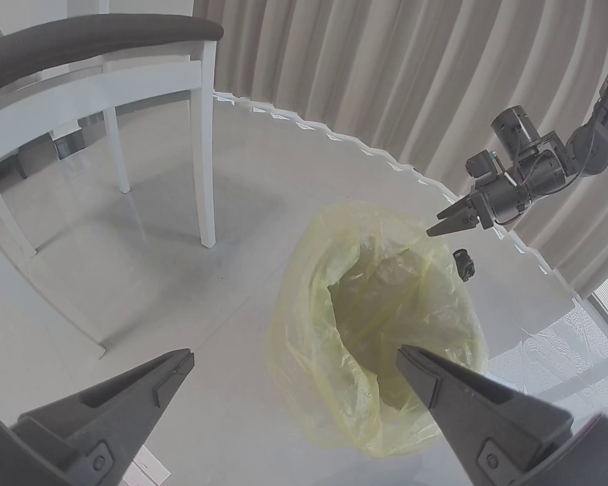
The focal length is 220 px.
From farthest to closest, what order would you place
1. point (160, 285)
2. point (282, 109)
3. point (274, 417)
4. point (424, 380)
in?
1. point (282, 109)
2. point (160, 285)
3. point (274, 417)
4. point (424, 380)

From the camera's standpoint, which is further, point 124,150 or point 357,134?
point 357,134

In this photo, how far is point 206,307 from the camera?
0.420 metres

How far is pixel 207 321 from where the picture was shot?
400 mm

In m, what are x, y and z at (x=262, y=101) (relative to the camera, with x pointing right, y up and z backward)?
(-0.296, 1.046, -1.455)

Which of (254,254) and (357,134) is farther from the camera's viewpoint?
(357,134)

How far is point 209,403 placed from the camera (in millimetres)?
301

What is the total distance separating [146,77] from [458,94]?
4.194 ft

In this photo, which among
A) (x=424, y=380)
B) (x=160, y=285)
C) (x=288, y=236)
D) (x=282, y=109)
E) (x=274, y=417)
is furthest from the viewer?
(x=282, y=109)

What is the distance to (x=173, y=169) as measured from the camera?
71.2cm

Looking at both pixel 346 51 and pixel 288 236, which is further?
pixel 346 51

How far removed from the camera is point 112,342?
1.018 ft

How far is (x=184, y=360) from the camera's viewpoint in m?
0.083

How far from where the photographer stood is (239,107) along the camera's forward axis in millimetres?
1404

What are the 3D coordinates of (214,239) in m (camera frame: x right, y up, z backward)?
(-0.219, 0.009, -0.519)

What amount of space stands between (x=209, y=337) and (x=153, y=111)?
4.854 feet

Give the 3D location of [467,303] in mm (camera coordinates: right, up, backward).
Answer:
(194, -71, -228)

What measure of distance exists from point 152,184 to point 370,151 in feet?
3.822

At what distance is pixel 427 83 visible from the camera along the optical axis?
0.894 meters

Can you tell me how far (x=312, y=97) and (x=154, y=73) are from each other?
1293 mm

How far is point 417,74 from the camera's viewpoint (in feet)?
3.028

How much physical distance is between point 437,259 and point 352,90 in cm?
122.0

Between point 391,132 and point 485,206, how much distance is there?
1.130 m
